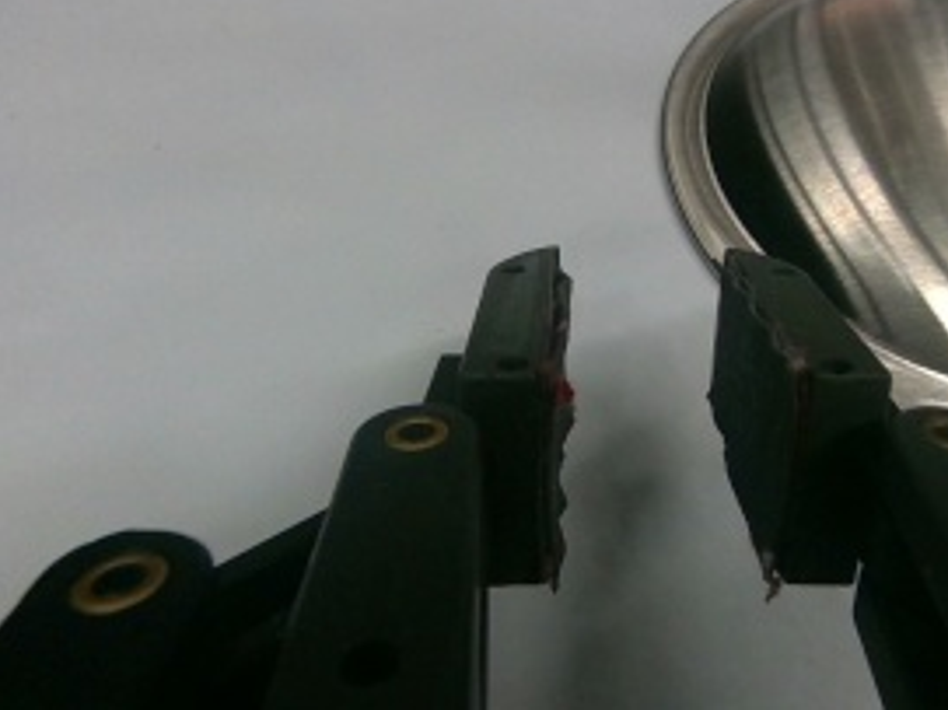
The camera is 11 cm above the work surface.
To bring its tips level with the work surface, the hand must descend 2 cm.
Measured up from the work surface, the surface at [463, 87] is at 0 cm.
